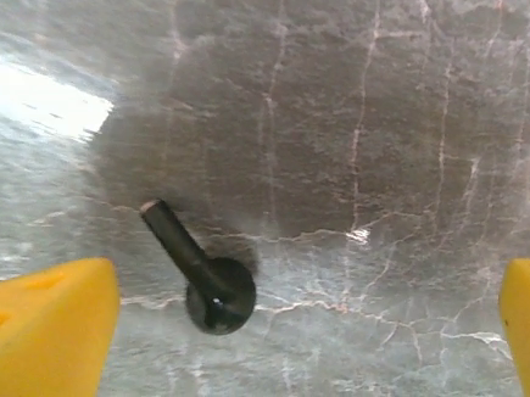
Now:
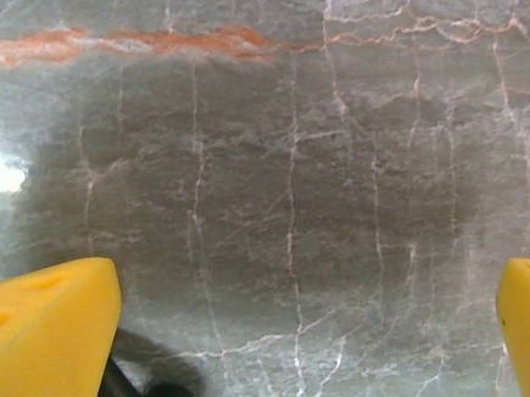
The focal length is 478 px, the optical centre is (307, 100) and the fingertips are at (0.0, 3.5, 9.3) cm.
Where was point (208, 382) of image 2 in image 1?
[260, 266]
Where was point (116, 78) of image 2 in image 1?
out of view
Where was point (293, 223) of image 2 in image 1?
[361, 120]
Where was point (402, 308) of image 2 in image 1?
[456, 223]
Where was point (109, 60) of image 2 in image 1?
out of view
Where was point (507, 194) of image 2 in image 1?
out of view
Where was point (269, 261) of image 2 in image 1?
[334, 154]
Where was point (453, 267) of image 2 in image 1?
[513, 189]
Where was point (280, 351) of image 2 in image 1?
[332, 247]
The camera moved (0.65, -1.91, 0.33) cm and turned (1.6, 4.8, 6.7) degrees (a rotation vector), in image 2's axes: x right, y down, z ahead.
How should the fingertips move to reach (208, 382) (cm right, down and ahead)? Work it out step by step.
In image 1: (260, 266)
Lens distortion: small
Corrected for the turn = (260, 266) rotated by (-1.6, -4.8, -6.7) degrees = (240, 290)
Disparity in y = 290 - 382 = -92 px
Pixels from centre = 290 - 100 = 190 px
Depth = (focal length * move down - pixels from centre * move ahead) / disparity = (478 * (-1.91) - 190 * 0.33) / (-92) = (-912.98 - 62.7) / (-92) = -975.68 / (-92) = 10.6 cm
Right of the camera = (x - centre x) * depth / focal length = (208 - 307) * 10.6 / 478 = -2.2 cm
Down from the camera = (y - centre y) * depth / focal length = (382 - 100) * 10.6 / 478 = 6.3 cm
Offset = (right, down, depth) - fingertips = (-2.2, 6.3, 10.6) - (0.0, 3.5, 9.3) = (-2.2, 2.8, 1.3) cm
If I closed now, would that point be between the fingertips? no
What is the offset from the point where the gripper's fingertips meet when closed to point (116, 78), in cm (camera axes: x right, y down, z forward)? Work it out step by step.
In image 1: out of view, so can't triangulate
Depth by eye ~ 8.7 cm
Right of the camera = (x - centre x) * depth / focal length = (116 - 307) * 8.7 / 478 = -3.5 cm
Down from the camera = (y - centre y) * depth / focal length = (78 - 100) * 8.7 / 478 = -0.4 cm
Offset = (right, down, depth) - fingertips = (-3.5, -0.4, 8.7) - (0.0, 3.5, 9.3) = (-3.5, -3.9, -0.6) cm
If I closed now, would that point be between the fingertips? no
